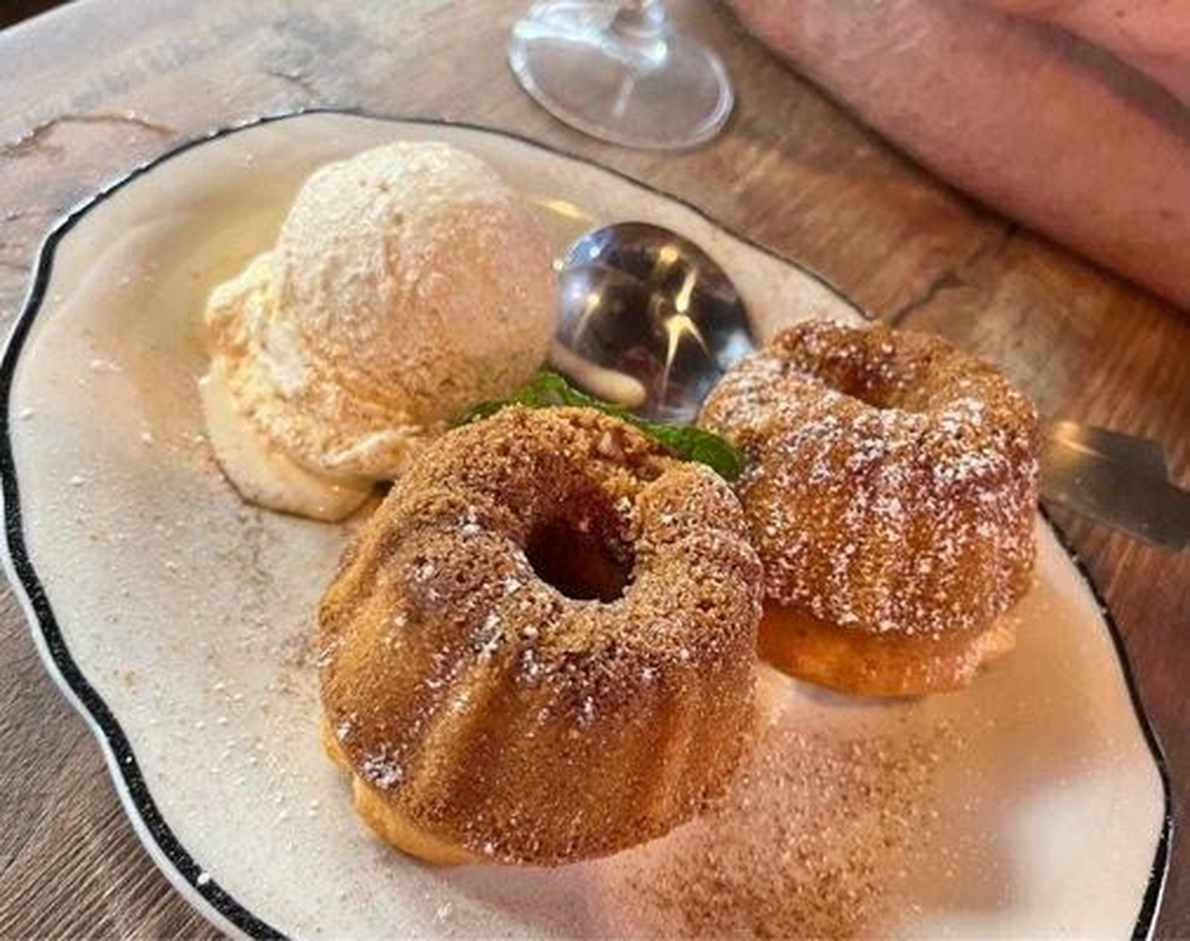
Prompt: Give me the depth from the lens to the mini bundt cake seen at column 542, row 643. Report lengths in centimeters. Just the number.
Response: 32.0

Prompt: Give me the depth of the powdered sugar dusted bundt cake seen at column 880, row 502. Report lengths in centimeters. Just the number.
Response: 37.4

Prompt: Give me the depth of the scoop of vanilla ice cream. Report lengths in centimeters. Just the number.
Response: 39.4

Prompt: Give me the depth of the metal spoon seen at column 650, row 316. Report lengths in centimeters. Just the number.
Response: 45.1

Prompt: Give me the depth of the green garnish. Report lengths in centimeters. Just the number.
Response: 37.6

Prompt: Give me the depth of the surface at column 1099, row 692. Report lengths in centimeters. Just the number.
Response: 41.0

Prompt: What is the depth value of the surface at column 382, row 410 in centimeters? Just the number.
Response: 40.0

